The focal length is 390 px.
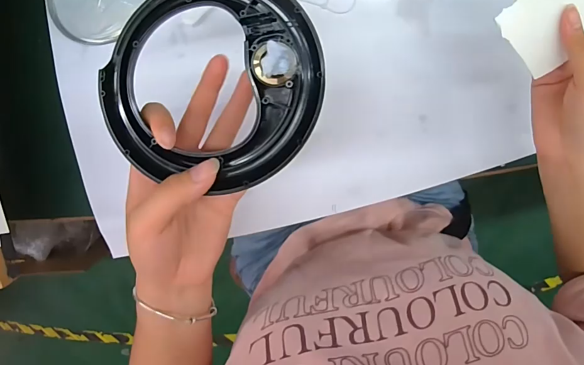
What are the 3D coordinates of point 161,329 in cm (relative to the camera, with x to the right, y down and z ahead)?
(-10.2, 11.8, 27.9)

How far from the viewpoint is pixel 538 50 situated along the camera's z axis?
0.211 meters

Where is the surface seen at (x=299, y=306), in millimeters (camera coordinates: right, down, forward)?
(6, 90, 272)

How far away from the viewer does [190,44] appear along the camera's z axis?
319mm

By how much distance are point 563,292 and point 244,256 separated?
1.311ft

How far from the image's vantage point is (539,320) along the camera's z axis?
207 mm

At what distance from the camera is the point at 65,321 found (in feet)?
3.912

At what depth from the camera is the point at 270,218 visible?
353 mm

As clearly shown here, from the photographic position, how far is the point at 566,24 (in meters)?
0.187

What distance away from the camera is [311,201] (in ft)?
1.142

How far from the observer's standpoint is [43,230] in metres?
0.819

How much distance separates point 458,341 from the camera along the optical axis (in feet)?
0.701

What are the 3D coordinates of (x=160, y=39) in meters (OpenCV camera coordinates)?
(-0.116, -0.125, 0.311)
